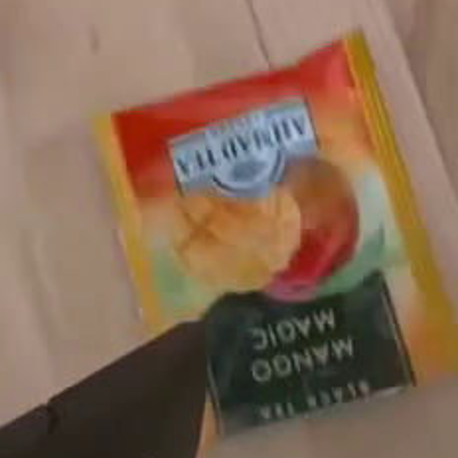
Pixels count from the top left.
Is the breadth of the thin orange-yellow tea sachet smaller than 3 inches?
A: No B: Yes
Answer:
B: Yes
